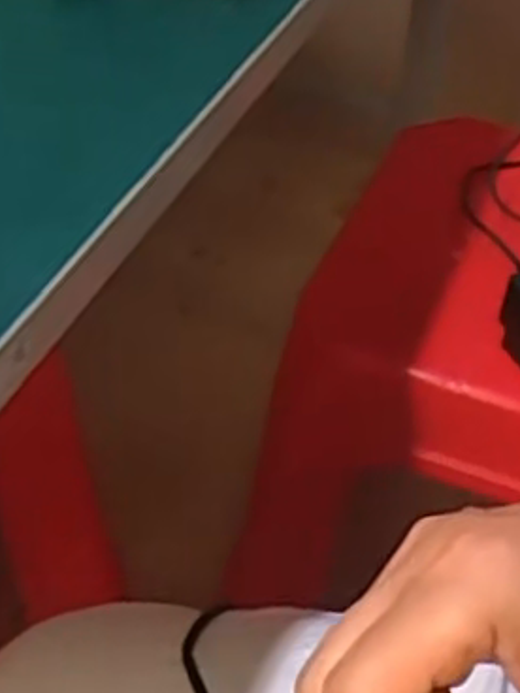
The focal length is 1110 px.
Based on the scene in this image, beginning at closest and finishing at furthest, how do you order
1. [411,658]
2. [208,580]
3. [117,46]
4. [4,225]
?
1. [411,658]
2. [4,225]
3. [117,46]
4. [208,580]

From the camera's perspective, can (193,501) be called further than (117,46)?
Yes

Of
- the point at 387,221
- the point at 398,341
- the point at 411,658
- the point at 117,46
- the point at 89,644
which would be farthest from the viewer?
the point at 387,221

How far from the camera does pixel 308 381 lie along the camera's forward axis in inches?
27.29

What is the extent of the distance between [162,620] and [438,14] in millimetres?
1410

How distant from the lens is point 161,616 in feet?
1.780

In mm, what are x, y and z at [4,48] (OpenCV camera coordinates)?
(-94, -110, 404)

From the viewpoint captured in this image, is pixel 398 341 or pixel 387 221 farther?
pixel 387 221

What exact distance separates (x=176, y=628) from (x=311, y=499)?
0.239 meters

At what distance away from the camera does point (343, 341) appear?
663 mm

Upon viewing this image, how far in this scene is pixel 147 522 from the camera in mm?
1221

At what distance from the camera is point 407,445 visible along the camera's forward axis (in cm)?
68.0

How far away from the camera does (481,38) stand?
1.822 m

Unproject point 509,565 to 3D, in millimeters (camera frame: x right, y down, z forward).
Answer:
(62, 53, 279)

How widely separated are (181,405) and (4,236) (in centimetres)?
94.8

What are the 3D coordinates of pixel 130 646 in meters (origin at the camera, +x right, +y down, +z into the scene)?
(-0.058, 0.134, 0.524)

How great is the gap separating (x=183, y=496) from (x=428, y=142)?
1.885 feet

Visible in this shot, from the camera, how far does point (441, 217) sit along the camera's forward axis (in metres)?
0.749

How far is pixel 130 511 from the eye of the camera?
3.990 ft

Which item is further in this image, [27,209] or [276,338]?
[276,338]

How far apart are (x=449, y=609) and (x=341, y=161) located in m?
1.251

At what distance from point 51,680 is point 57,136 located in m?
0.273

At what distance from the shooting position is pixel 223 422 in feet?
4.208
